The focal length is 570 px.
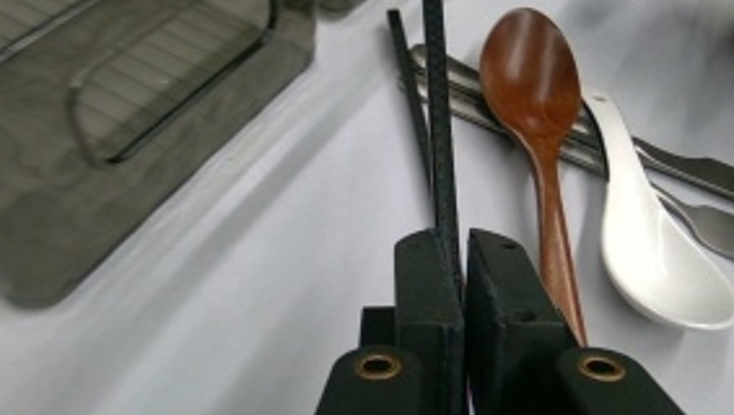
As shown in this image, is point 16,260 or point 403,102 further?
point 403,102

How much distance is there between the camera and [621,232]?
0.192 meters

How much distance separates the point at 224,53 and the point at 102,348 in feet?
0.324

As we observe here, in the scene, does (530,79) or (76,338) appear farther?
(530,79)

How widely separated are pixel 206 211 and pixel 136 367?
5.7 centimetres

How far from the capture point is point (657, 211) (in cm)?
20.1

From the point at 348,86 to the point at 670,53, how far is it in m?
0.171

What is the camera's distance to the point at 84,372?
159 millimetres

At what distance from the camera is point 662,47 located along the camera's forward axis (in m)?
0.285

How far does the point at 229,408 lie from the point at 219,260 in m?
0.049

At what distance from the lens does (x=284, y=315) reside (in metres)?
0.175

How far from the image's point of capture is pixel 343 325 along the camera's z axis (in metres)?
0.175

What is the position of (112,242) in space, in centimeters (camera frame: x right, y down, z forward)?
(-7.8, 1.1, 17.9)

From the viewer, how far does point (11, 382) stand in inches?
6.13

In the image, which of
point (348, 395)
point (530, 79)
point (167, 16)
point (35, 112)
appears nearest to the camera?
point (348, 395)

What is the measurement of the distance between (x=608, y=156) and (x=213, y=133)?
0.148 meters

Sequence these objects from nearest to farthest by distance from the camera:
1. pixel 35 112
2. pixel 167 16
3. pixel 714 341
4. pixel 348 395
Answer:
pixel 348 395
pixel 35 112
pixel 167 16
pixel 714 341

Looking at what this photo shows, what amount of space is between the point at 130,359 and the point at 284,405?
0.150ft

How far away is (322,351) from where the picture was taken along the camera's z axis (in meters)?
0.169

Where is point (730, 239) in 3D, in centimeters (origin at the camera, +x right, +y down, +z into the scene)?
(13.9, 1.2, 20.6)

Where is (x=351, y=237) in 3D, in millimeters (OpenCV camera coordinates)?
(-5, 10, 195)

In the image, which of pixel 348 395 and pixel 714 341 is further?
pixel 714 341

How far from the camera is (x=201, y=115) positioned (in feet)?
0.626
